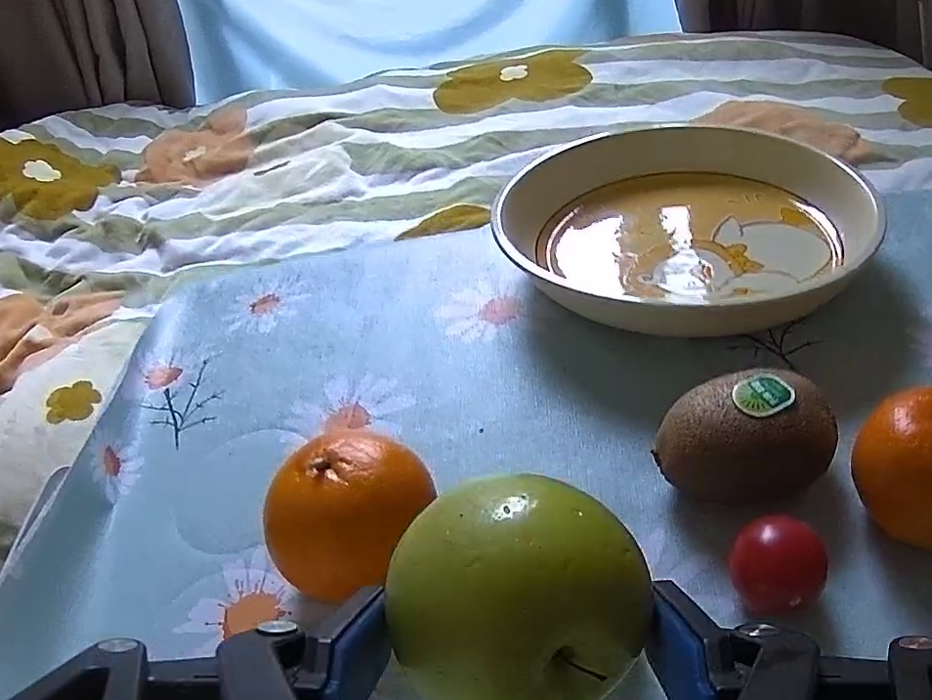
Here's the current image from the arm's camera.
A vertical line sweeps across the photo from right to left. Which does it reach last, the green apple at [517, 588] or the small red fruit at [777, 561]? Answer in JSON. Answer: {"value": "the green apple"}
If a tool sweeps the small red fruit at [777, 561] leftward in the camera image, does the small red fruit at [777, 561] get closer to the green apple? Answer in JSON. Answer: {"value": "yes"}
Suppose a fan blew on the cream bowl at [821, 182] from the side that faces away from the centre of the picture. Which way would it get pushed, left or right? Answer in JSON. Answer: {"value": "left"}
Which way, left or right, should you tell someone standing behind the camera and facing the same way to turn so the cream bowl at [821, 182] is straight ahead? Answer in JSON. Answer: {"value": "right"}
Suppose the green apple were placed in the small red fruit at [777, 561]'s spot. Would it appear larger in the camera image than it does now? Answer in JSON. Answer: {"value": "no"}
